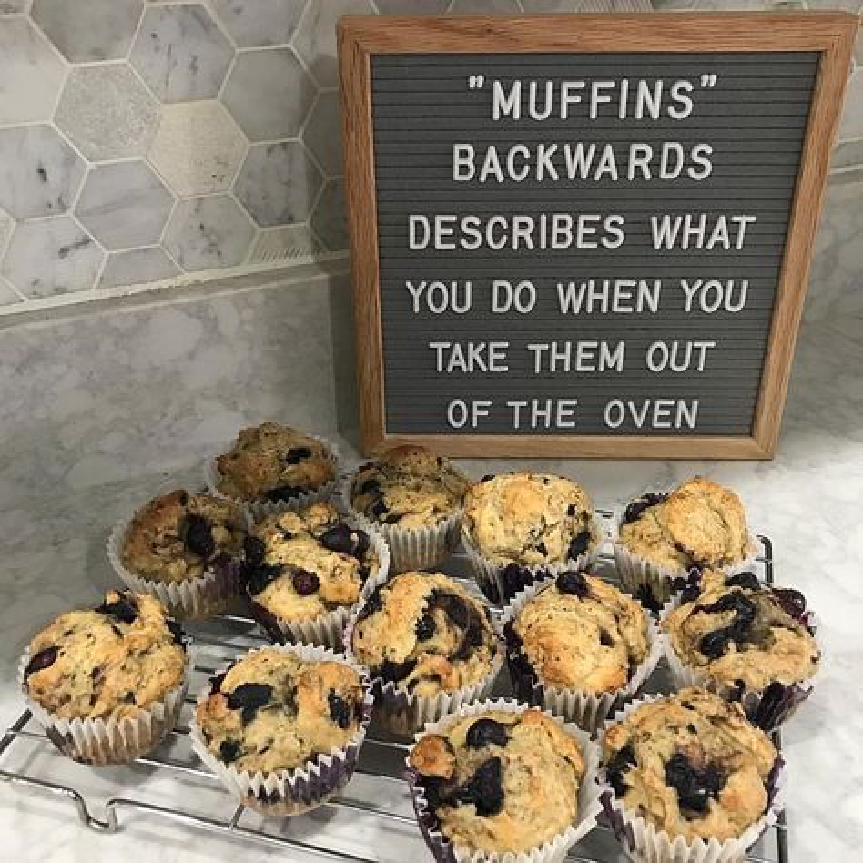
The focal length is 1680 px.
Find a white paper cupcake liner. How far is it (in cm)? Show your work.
Location: (299, 778)
Opposite edges: (243, 803), (368, 681)
Apparent span = √((368 - 243)² + (803 - 681)²) = 175 px
Physical span ≈ 7.3 cm
Depth = focal length × physical span / apparent span = 1680 × 7.3 / 175 = 70.1 cm
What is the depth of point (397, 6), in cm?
86.9
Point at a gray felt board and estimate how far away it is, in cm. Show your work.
Location: (430, 188)
Opposite edges: (383, 279), (794, 184)
Apparent span = √((794 - 383)² + (279 - 184)²) = 422 px
Physical span ≈ 21.5 cm
Depth = focal length × physical span / apparent span = 1680 × 21.5 / 422 = 85.6 cm
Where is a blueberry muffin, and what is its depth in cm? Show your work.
Location: (690, 765)
Opposite edges: (605, 740), (771, 789)
Apparent span = √((771 - 605)² + (789 - 740)²) = 173 px
Physical span ≈ 7.0 cm
Depth = focal length × physical span / apparent span = 1680 × 7.0 / 173 = 68.0 cm
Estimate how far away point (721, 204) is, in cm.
85.8
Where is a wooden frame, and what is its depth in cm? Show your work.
Location: (594, 39)
Opposite edges: (354, 253), (834, 133)
Apparent span = √((834 - 354)² + (253 - 133)²) = 495 px
Physical span ≈ 24.2 cm
Depth = focal length × physical span / apparent span = 1680 × 24.2 / 495 = 82.1 cm
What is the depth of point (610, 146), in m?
0.84
